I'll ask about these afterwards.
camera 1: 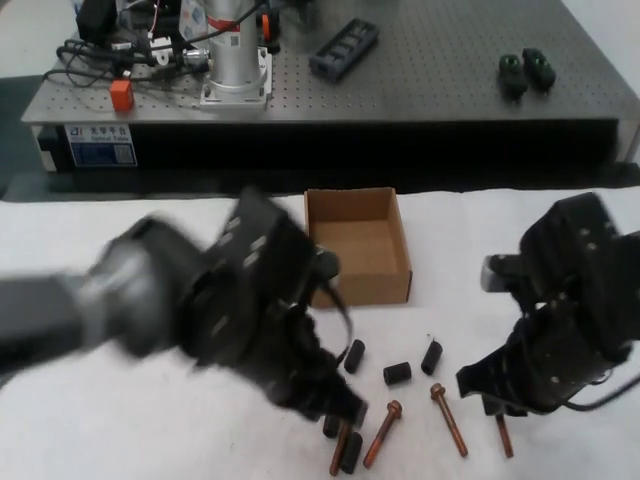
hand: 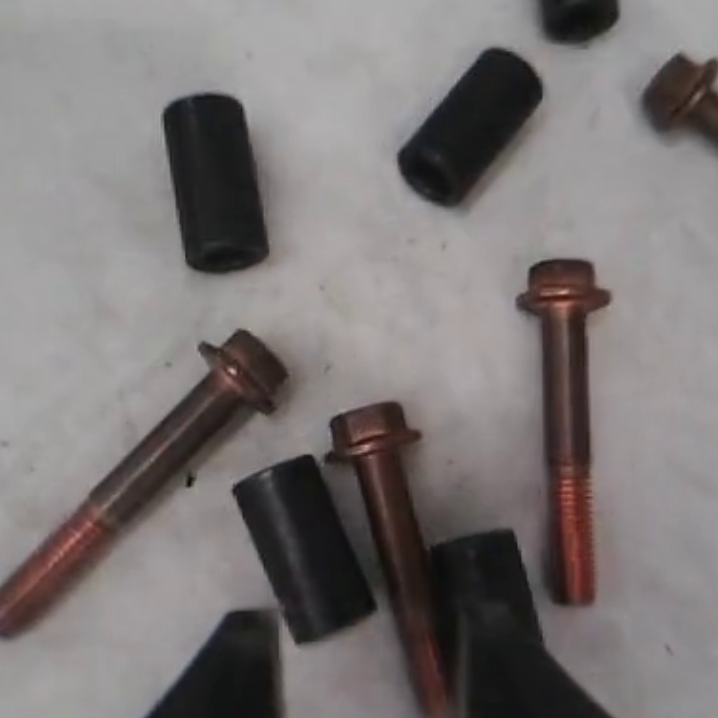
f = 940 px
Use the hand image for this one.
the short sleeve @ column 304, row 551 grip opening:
1.8 centimetres
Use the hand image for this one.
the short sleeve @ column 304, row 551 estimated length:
3.5 centimetres
